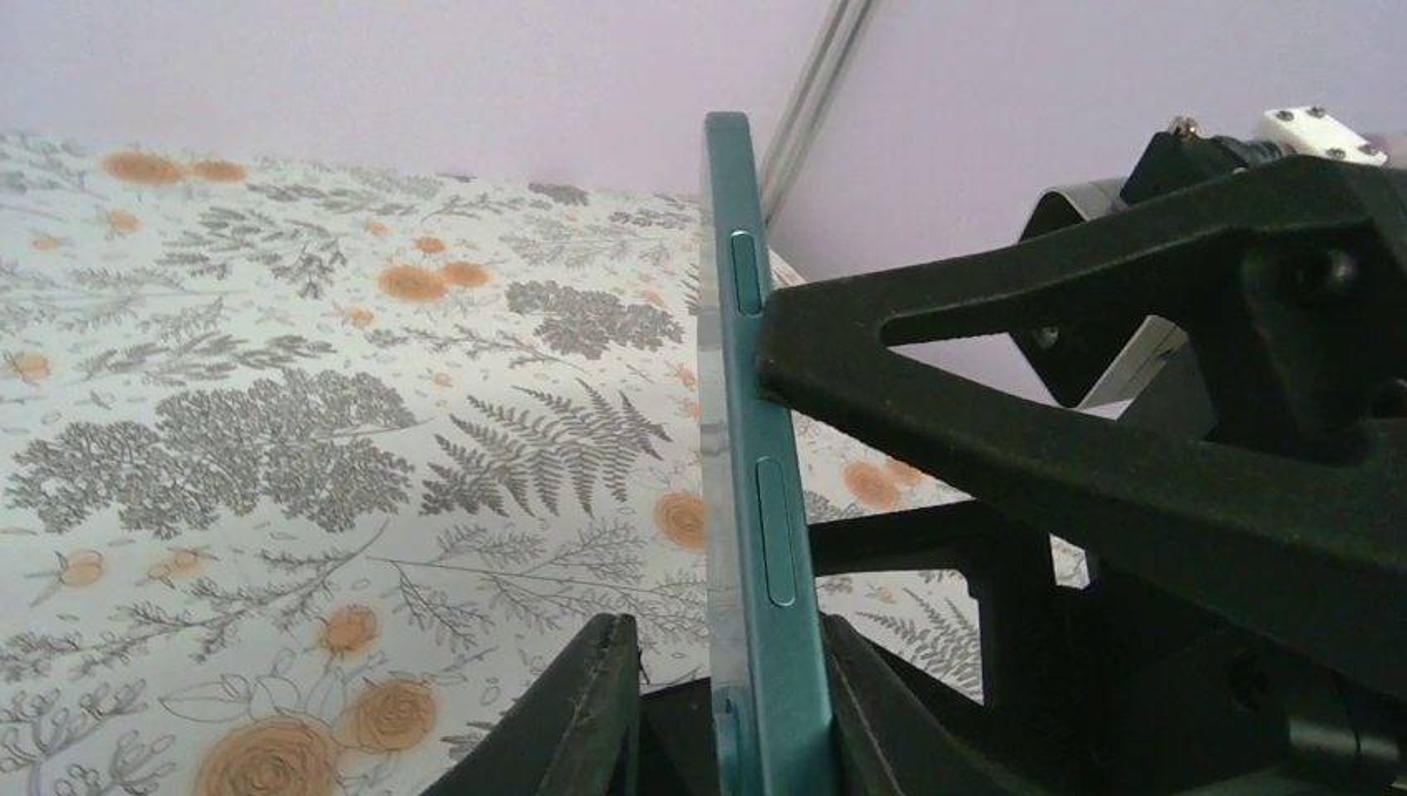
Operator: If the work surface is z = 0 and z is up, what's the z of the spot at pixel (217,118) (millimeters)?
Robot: Approx. 24 mm.
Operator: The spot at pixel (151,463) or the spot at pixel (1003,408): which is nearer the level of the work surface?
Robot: The spot at pixel (151,463).
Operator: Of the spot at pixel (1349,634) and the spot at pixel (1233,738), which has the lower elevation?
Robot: The spot at pixel (1233,738).
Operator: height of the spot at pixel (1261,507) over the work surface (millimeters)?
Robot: Approx. 242 mm.
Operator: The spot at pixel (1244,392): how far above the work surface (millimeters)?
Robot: Approx. 244 mm.
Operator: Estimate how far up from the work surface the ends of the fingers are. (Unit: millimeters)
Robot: Approx. 191 mm.
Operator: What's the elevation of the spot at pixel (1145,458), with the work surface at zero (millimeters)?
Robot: Approx. 240 mm.
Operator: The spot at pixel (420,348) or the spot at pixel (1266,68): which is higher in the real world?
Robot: The spot at pixel (1266,68).
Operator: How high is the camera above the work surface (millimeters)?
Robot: Approx. 269 mm.
